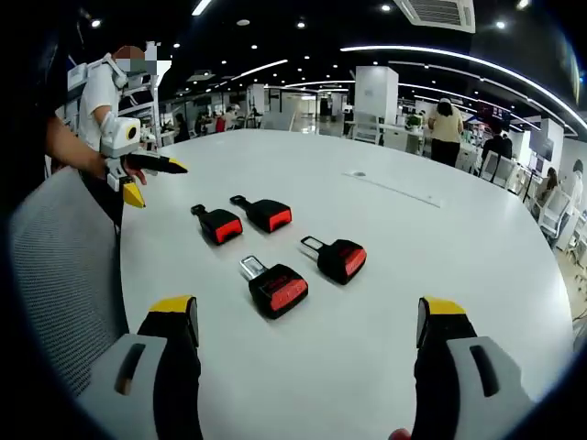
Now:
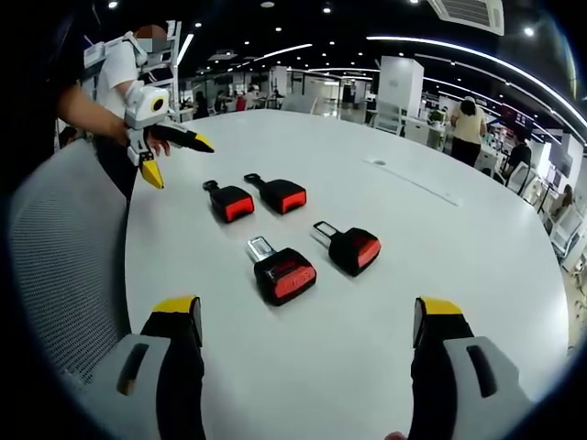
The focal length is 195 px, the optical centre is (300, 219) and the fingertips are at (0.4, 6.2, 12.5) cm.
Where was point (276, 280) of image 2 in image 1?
[271, 295]
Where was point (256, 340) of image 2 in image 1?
[256, 352]
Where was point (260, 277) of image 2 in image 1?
[255, 293]
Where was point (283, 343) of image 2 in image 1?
[283, 353]
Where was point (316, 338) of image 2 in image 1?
[314, 346]
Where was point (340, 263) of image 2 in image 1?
[329, 274]
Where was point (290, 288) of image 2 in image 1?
[285, 301]
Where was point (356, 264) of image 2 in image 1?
[344, 273]
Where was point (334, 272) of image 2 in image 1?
[324, 283]
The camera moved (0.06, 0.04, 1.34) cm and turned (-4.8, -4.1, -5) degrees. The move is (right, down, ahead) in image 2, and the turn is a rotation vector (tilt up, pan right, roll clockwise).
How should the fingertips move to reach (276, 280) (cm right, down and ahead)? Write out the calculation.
Match in image 1: (271, 295)
Lens distortion: small
Corrected for the turn = (271, 295) rotated by (4.8, 4.1, 5) degrees = (280, 274)
Disparity in y = 274 - 280 = -6 px, too small to triangulate
Depth ≈ 17.0 cm
Right of the camera ≈ -2.2 cm
Down from the camera ≈ 5.6 cm
From the fingertips = (right, down, depth) - fingertips = (-2.2, 5.6, 17.0) - (0.4, 6.2, 12.5) = (-2.6, -0.6, 4.5) cm
Between the fingers? no
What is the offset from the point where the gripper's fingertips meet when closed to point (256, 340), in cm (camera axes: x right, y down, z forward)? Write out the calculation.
Match in image 1: (256, 352)
Lens distortion: too large to triangulate
Depth ≈ 14.8 cm
Right of the camera ≈ -4.0 cm
Down from the camera ≈ 11.0 cm
From the fingertips = (right, down, depth) - fingertips = (-4.0, 11.0, 14.8) - (0.4, 6.2, 12.5) = (-4.4, 4.8, 2.3) cm
Between the fingers? no
